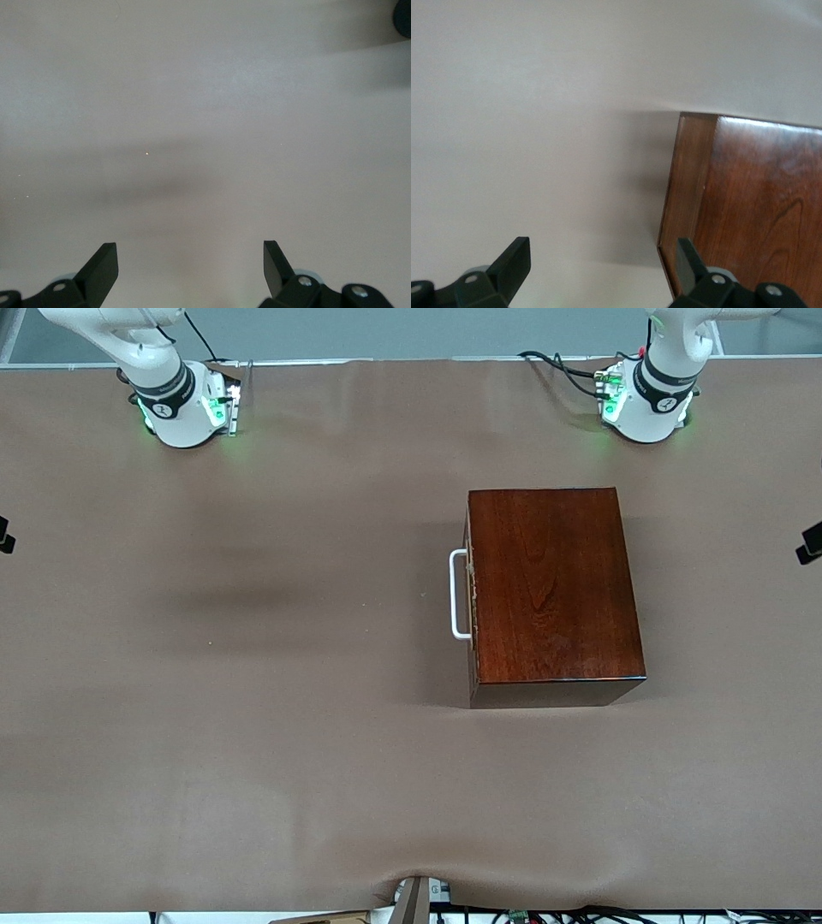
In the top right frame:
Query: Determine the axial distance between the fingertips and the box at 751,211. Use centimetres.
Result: 23.0 centimetres.
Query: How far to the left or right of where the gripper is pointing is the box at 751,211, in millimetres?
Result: 224 millimetres to the right.
